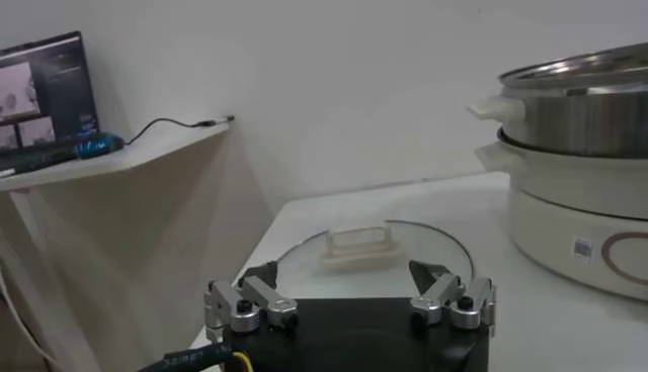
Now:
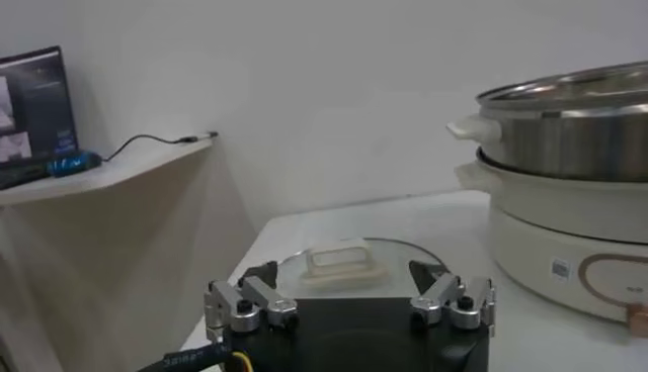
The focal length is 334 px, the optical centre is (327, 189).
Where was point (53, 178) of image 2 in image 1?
[78, 160]
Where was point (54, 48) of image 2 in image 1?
[74, 33]
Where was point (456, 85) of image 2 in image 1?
[475, 67]
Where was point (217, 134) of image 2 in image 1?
[233, 118]
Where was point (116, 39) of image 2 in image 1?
[134, 24]
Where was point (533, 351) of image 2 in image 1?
[552, 328]
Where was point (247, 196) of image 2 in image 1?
[263, 180]
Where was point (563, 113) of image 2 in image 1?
[589, 90]
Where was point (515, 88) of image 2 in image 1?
[540, 68]
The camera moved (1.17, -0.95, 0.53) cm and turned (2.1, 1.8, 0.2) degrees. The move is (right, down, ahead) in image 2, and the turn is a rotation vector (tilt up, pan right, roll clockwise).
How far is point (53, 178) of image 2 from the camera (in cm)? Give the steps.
Match in image 1: (78, 160)
Lens distortion: small
Corrected for the turn = (78, 160) rotated by (-2.1, -1.8, -0.2) degrees = (62, 173)
Parallax in x = 62 - 53 = 9 px, too small to triangulate
Depth ≈ 53.1 cm
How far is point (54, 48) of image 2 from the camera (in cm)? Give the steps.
Match in image 1: (74, 33)
Lens distortion: small
Corrected for the turn = (74, 33) rotated by (-2.1, -1.8, -0.2) degrees = (61, 45)
Parallax in x = 61 - 54 = 7 px, too small to triangulate
Depth ≈ 72.2 cm
